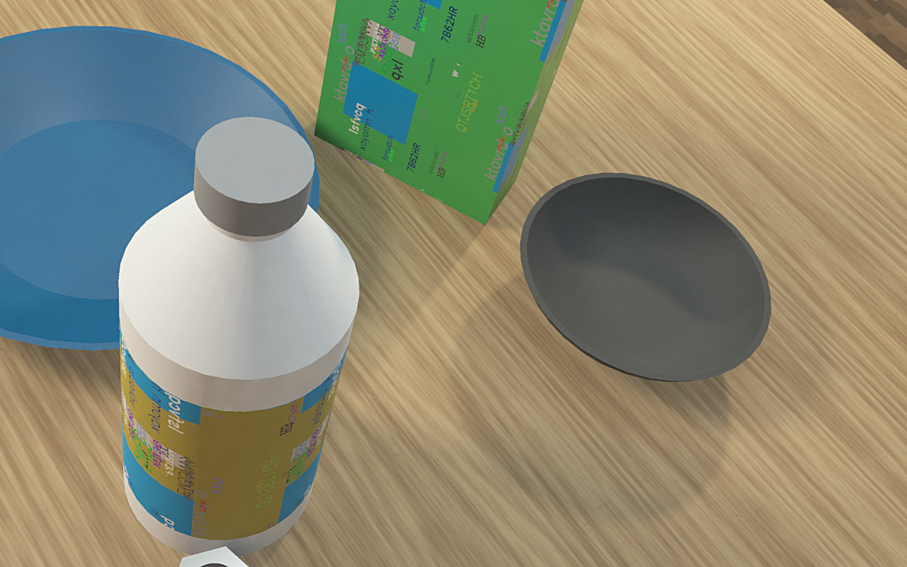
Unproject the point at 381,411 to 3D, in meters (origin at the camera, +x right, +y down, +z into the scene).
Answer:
(-0.028, 0.051, 0.447)

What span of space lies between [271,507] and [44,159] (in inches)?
7.90

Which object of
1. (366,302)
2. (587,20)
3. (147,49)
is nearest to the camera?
(366,302)

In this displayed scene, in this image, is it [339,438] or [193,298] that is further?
[339,438]

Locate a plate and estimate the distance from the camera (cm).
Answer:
(100, 164), 48.7 cm

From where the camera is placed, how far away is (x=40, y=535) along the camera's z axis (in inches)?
15.25

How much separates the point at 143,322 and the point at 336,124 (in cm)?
22.8

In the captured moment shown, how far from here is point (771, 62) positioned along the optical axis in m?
0.64

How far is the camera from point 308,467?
1.238ft

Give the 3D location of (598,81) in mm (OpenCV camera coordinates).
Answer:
(77, -107, 600)

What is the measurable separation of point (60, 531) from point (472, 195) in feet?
0.74

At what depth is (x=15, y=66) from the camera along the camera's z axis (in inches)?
19.35

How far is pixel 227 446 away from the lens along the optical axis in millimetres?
335

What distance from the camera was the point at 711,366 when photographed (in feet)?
1.56

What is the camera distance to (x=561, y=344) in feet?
1.60

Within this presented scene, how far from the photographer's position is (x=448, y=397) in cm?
45.8

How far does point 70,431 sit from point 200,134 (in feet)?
0.51

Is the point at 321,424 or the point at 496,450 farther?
the point at 496,450
